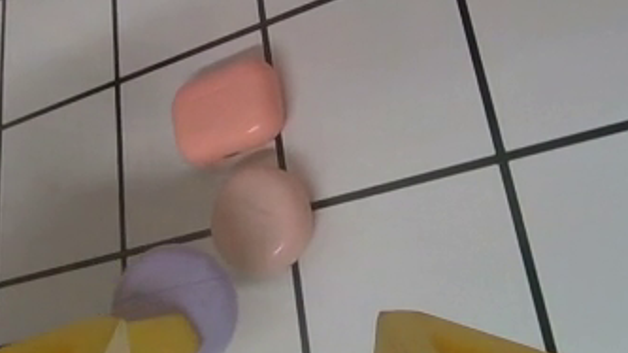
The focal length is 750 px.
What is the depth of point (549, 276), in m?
0.278
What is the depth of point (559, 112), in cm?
29.4
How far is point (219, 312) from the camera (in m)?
0.294
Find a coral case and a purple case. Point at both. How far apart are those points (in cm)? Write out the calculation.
Coral case: at (227, 114), depth ≈ 35.9 cm
Purple case: at (183, 304), depth ≈ 28.9 cm
Offset in the image plane ≈ 7.3 cm
Depth offset = 35.9 - 28.9 = 7.0 cm
Total distance = sqrt(offset in the image plane^2 + depth offset^2) = sqrt(7.3^2 + 7.0^2) = 10.1 cm
